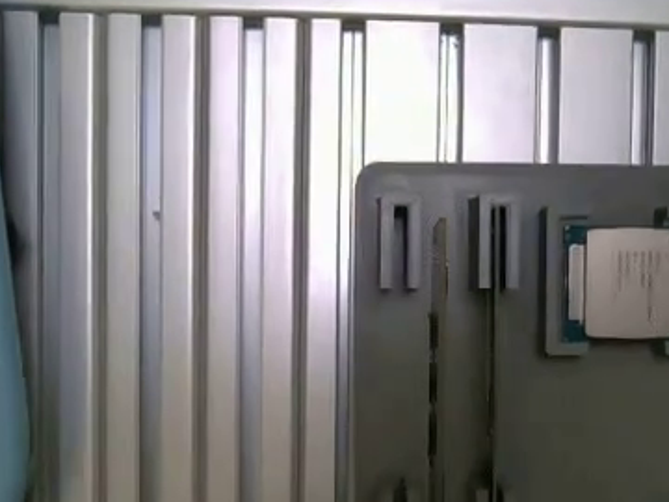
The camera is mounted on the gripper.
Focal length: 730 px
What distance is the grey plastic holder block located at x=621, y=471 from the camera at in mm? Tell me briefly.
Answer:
Roughly 281mm.
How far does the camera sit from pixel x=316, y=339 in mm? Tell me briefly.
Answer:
Close to 296mm.
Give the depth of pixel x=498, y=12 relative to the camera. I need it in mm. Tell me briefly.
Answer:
301mm from the camera.
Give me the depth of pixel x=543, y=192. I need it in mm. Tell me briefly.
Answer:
289mm, roughly.
